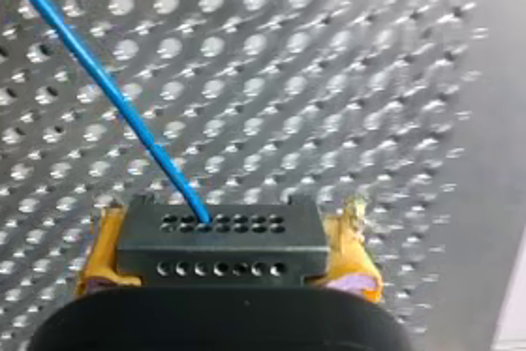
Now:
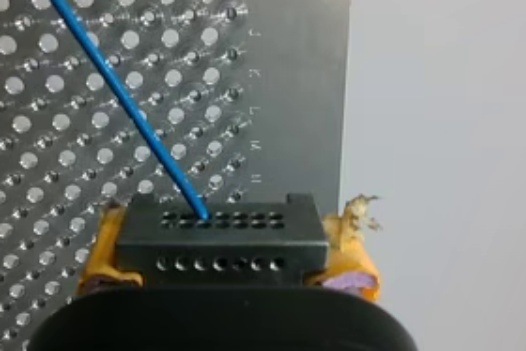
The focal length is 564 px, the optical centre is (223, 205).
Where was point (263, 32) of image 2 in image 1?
out of view
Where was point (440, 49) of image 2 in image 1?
out of view
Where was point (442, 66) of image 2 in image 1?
out of view
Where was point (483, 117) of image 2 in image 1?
out of view
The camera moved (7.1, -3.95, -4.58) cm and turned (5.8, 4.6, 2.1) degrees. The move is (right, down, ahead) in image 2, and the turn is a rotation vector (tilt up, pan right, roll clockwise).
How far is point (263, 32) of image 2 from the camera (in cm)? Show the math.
Same point in image 1: out of view, so can't triangulate
Estimated depth ≈ 29.6 cm
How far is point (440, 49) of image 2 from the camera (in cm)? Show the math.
Same point in image 1: out of view, so can't triangulate
Estimated depth ≈ 46.0 cm
